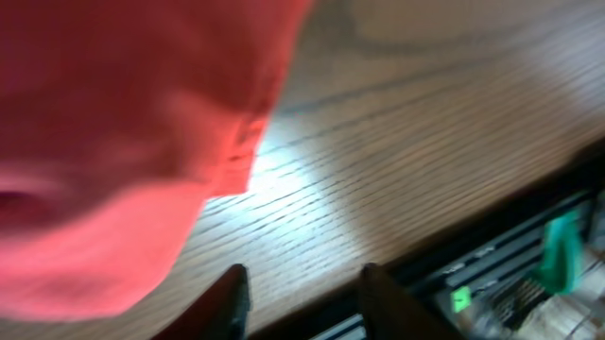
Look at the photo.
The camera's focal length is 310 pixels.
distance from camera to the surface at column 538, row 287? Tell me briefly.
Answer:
Measured from the camera, the surface at column 538, row 287 is 0.258 m away.
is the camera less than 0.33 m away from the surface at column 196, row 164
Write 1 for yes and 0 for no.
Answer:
1
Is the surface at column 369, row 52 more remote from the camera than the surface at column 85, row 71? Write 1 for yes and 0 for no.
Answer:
1
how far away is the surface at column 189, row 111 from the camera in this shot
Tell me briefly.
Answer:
The estimated depth of the surface at column 189, row 111 from the camera is 0.128 m.
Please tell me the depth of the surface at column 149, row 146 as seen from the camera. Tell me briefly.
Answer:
The distance from the camera to the surface at column 149, row 146 is 0.126 m.
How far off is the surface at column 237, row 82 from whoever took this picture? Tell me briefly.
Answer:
Along the camera's viewing axis, the surface at column 237, row 82 is 0.131 m out.
